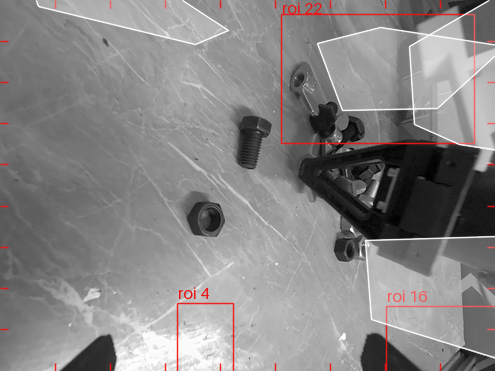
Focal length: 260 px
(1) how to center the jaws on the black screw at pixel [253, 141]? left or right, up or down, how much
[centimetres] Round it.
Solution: Right by 1 cm, up by 4 cm
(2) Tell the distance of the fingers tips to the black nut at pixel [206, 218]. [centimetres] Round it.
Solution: 9 cm
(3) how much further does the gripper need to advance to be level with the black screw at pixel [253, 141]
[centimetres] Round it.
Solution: 13 cm
